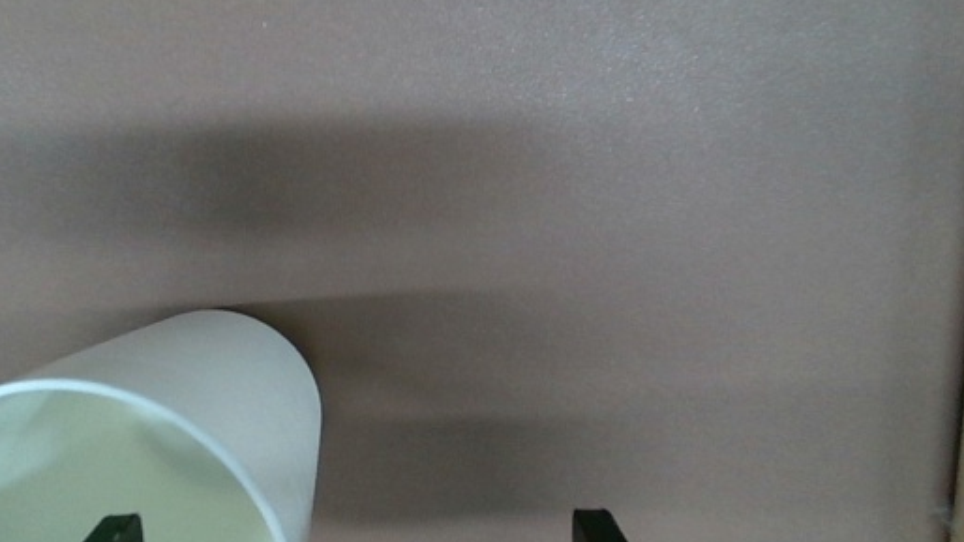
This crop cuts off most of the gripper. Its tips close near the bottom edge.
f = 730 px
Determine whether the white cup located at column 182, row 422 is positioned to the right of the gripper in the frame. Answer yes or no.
No.

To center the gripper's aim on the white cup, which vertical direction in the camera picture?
up

